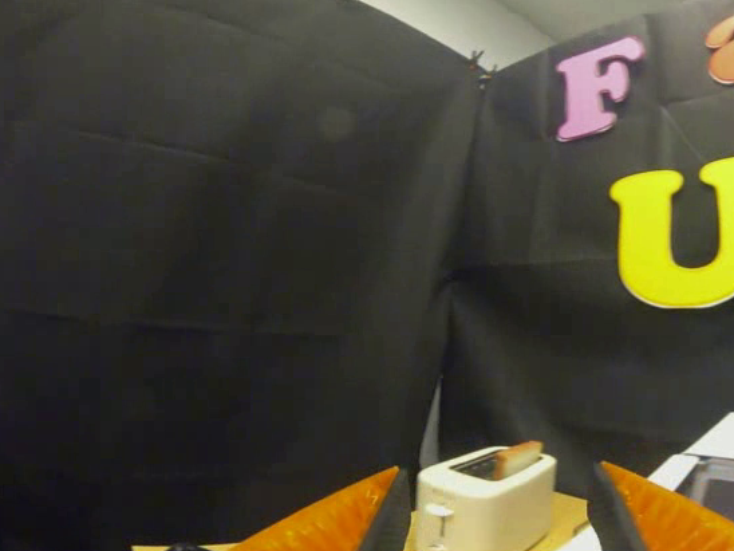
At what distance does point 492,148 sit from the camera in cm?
110.7

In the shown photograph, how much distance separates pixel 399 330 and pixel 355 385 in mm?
180

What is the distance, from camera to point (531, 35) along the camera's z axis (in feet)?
6.53

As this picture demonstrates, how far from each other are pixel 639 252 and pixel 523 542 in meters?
0.59

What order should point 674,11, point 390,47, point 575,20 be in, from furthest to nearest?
point 575,20
point 390,47
point 674,11

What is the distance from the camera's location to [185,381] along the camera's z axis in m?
0.78

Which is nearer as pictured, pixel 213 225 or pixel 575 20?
pixel 213 225

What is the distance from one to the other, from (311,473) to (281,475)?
0.223ft

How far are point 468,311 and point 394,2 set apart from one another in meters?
1.53

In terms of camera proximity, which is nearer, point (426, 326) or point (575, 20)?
point (426, 326)

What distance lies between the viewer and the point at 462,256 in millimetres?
1079

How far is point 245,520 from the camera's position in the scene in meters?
0.78

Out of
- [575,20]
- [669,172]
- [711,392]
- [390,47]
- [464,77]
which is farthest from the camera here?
[575,20]

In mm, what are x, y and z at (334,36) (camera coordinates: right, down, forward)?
(-135, -700, 990)

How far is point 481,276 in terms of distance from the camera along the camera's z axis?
1008 mm

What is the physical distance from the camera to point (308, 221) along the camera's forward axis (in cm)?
93.9

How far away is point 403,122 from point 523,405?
841mm

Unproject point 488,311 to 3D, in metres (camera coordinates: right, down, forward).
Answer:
(0.272, 0.094, 0.963)

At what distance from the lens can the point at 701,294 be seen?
54.7 cm

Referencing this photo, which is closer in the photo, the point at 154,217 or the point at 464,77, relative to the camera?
the point at 154,217

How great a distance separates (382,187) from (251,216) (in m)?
0.33

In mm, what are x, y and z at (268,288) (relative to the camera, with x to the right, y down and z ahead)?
(-203, 29, 884)

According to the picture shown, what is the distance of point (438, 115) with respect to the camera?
1.15 meters
